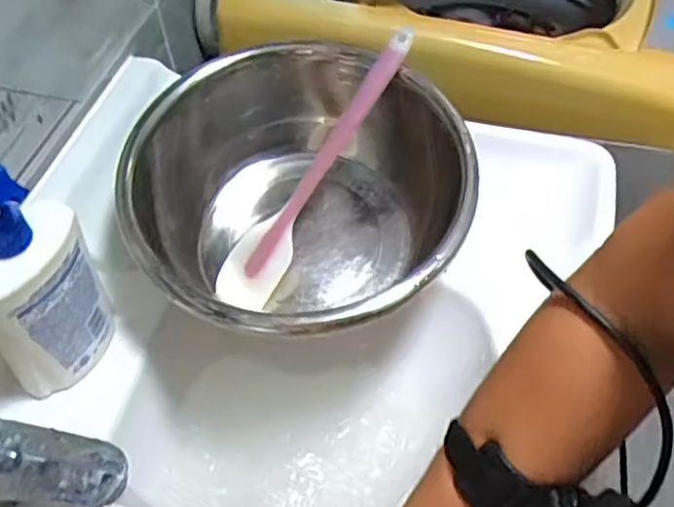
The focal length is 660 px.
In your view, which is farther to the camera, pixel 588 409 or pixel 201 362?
pixel 201 362

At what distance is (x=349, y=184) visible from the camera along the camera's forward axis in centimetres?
63.1

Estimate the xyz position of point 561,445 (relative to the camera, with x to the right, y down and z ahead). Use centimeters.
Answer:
(11.8, 10.0, 34.7)

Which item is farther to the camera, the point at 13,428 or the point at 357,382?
the point at 357,382

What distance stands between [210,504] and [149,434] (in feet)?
0.26

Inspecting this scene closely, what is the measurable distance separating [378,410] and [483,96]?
33.1 cm

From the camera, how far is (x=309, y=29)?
0.70 metres

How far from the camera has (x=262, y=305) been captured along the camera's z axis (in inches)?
22.27

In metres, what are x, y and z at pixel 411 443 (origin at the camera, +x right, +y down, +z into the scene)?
(0.063, 0.161, 0.561)

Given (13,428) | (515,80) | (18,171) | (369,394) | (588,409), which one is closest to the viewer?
(588,409)

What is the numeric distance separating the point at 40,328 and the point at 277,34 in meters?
0.42

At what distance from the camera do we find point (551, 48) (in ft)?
2.15

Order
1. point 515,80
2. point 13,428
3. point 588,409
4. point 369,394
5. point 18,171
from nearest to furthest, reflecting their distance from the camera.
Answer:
1. point 588,409
2. point 13,428
3. point 18,171
4. point 369,394
5. point 515,80

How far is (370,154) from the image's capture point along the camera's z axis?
614 mm

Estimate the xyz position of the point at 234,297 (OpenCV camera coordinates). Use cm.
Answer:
(-8.8, 3.8, 56.7)

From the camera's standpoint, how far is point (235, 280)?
0.56 meters

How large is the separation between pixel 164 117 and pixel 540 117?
0.38m

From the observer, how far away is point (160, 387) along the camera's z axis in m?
0.58

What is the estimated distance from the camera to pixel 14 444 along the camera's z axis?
0.41 meters

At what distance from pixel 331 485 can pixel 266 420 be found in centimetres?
8.3

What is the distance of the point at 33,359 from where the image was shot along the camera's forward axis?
0.46 meters

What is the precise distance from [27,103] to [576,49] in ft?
1.66

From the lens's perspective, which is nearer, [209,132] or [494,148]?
[209,132]
